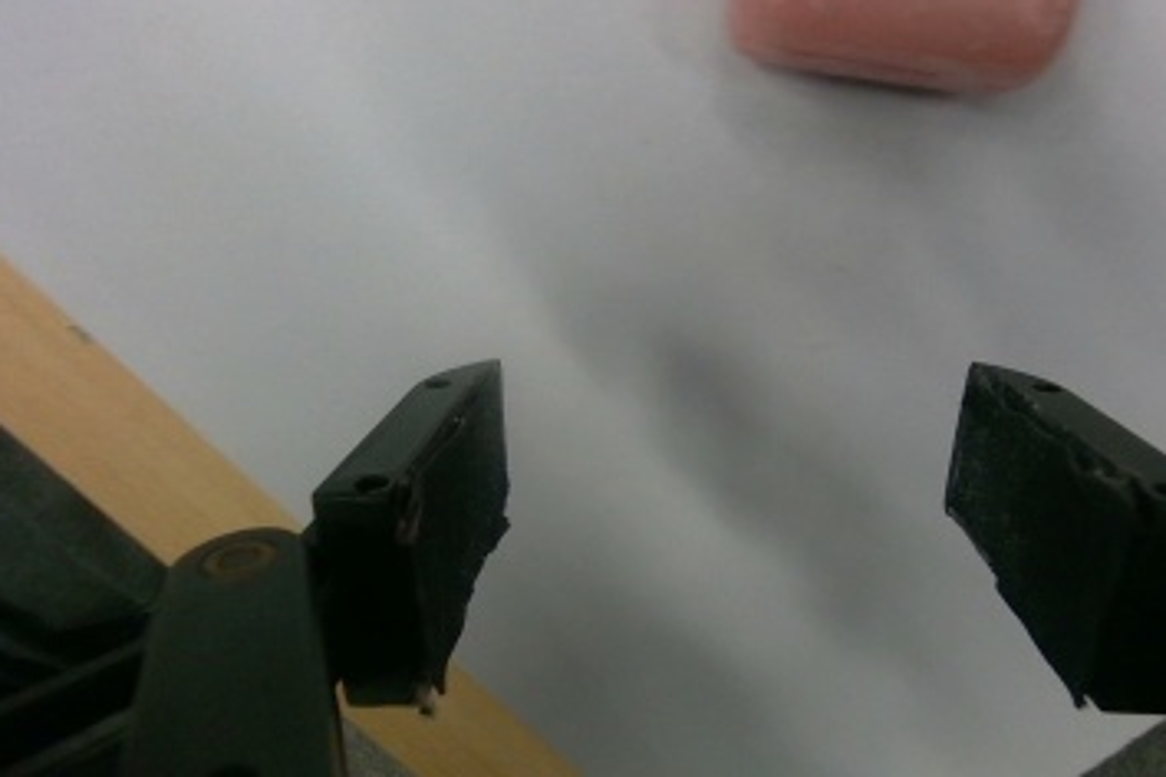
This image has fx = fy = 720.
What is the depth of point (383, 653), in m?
0.07
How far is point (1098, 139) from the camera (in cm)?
14.1
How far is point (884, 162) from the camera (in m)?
0.14
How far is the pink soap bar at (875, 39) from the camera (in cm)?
11.0
